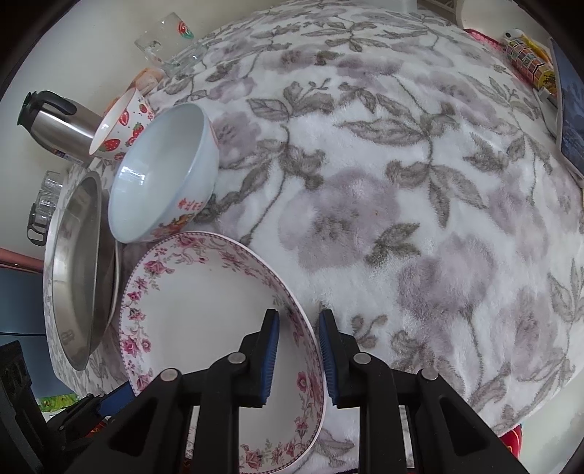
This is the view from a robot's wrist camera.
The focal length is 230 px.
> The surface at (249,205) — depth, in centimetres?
~15.5 centimetres
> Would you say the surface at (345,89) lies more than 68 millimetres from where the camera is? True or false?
true
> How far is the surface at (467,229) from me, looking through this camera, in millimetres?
~108 millimetres
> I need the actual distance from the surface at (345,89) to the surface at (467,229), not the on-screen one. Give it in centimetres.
~14.4 centimetres
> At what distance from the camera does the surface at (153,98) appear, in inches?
~9.4 inches
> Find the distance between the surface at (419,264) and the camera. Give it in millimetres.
~116 millimetres
